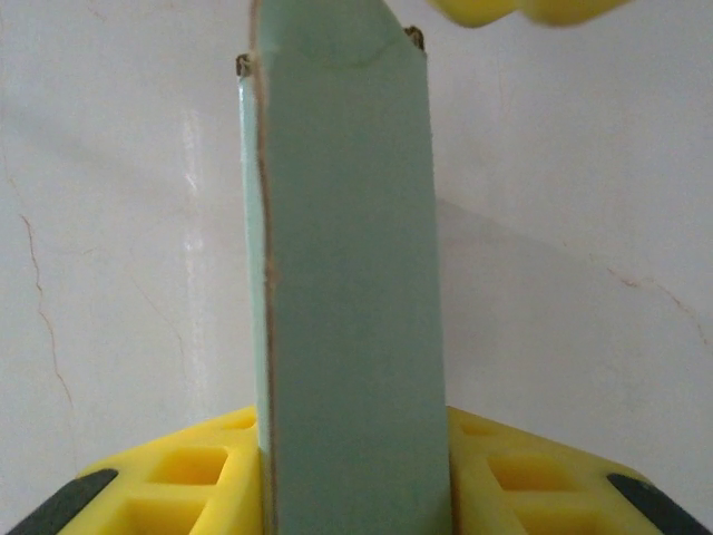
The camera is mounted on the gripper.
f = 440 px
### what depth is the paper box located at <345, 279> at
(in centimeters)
Roughly 6.0 cm from the viewpoint.

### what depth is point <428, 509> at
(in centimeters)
Roughly 6.4 cm from the viewpoint.

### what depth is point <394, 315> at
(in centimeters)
Roughly 6.3 cm from the viewpoint.

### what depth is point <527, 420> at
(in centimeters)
Roughly 19.0 cm from the viewpoint.

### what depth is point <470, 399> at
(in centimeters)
Roughly 19.3 cm from the viewpoint.

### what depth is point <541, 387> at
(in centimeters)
Roughly 19.0 cm from the viewpoint.

